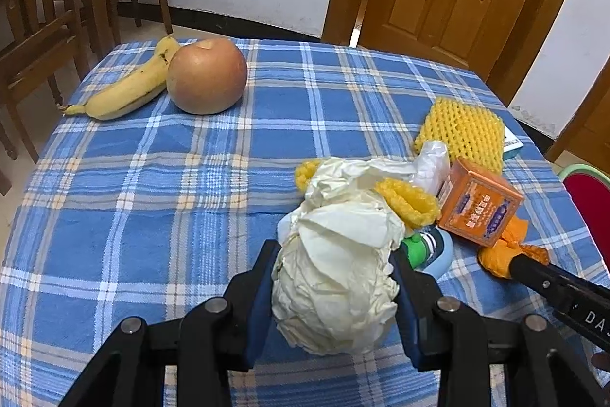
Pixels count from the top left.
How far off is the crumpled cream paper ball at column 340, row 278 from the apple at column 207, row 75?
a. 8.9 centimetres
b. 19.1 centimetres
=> b.
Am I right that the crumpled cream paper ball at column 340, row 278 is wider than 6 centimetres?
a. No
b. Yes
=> a.
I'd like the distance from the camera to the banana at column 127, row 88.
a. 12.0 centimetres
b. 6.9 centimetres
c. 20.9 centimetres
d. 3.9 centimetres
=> c.
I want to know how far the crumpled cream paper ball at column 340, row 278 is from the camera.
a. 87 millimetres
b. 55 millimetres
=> a.
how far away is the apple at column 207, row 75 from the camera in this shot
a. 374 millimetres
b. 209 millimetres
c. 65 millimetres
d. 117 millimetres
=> b.
